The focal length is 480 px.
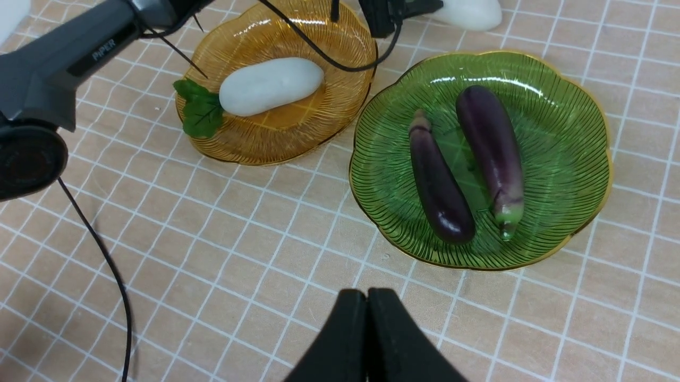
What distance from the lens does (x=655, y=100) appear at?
497mm

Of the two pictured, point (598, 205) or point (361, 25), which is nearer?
point (598, 205)

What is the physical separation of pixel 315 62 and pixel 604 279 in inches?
16.01

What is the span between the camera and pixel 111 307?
535 millimetres

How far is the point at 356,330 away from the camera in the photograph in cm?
9.3

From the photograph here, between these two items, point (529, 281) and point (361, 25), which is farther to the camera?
point (361, 25)

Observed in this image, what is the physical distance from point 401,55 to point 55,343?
0.517m

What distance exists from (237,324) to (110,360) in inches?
5.64

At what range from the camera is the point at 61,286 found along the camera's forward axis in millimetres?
562

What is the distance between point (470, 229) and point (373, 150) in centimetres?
14.1

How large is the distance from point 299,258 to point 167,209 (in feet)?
0.603

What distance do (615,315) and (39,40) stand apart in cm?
52.8

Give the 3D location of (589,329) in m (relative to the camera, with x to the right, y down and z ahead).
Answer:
(0.208, 0.113, 0.421)

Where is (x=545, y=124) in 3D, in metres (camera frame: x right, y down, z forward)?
(0.203, -0.078, 0.503)

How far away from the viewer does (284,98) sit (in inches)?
22.25

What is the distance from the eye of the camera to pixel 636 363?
40.3cm

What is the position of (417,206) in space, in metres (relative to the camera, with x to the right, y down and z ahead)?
(0.070, 0.007, 0.502)

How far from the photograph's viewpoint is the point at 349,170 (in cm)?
50.2

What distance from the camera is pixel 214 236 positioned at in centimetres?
54.4

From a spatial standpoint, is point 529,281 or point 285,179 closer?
point 529,281

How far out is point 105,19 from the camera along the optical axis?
0.390 metres
